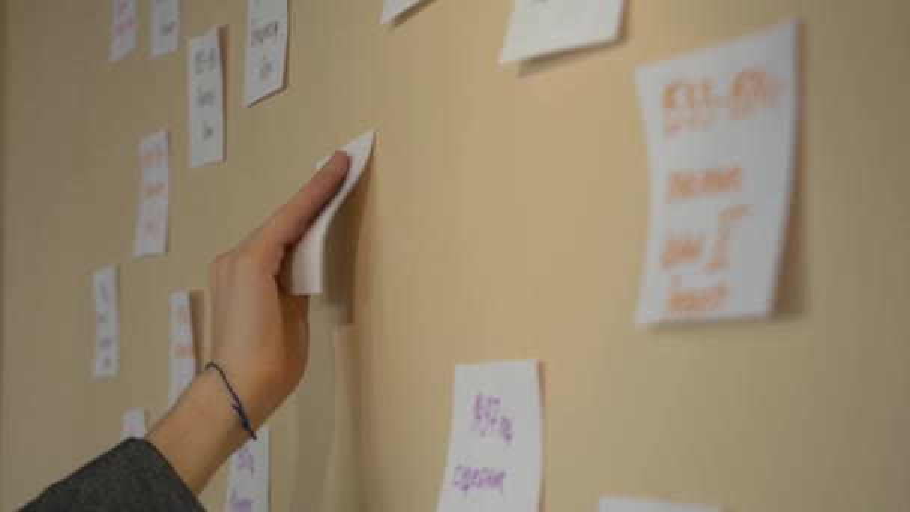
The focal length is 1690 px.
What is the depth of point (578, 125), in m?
0.809
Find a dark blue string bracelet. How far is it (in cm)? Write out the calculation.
Position in the image: (235, 400)
Endpoints: (213, 363), (255, 439)
Apparent span = sqrt((255 - 213)**2 + (439 - 363)**2) = 87 px
Physical span ~ 4.9 cm
Distance = focal length * physical span / apparent span = 1690 * 4.9 / 87 = 95.2 cm
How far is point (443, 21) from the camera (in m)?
0.897
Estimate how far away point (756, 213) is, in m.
0.729
